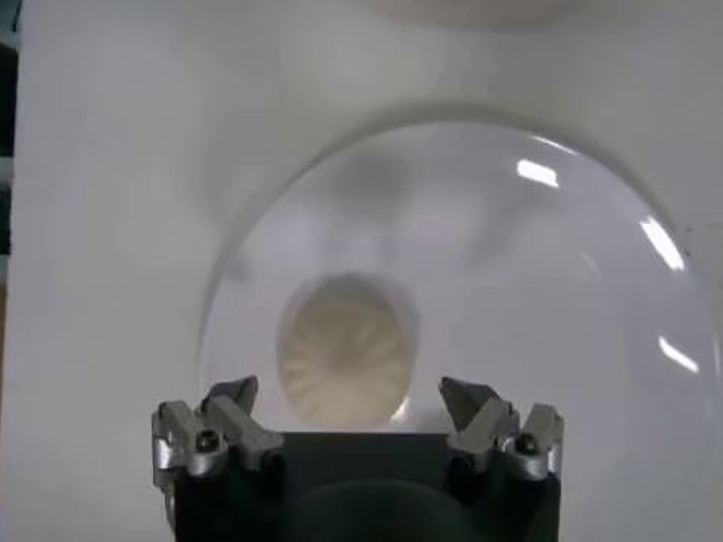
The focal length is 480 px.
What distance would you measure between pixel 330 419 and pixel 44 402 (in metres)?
0.18

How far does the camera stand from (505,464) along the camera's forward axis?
153 millimetres

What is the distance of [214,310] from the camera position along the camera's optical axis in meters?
0.29

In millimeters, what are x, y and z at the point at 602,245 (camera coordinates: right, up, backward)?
(152, 16, -316)

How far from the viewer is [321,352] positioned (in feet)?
0.98

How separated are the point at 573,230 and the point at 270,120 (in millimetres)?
205

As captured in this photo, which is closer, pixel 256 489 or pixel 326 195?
pixel 256 489

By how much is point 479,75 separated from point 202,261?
214 millimetres

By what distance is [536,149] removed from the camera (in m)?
0.31

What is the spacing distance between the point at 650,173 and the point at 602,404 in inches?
5.99

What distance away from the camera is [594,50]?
0.32 metres

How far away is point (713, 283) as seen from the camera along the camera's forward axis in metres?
0.33

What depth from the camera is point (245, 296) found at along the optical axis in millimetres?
296

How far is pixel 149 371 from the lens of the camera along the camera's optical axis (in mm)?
294

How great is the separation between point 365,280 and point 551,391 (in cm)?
13.7

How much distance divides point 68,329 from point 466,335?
0.825ft

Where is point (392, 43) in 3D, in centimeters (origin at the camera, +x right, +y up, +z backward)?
(1.9, 14.7, -31.3)

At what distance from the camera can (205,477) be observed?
0.441 ft

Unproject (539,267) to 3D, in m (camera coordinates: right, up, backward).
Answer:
(0.112, 0.002, -0.314)

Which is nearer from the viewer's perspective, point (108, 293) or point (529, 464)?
point (529, 464)

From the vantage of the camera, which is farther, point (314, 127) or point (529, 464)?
point (314, 127)
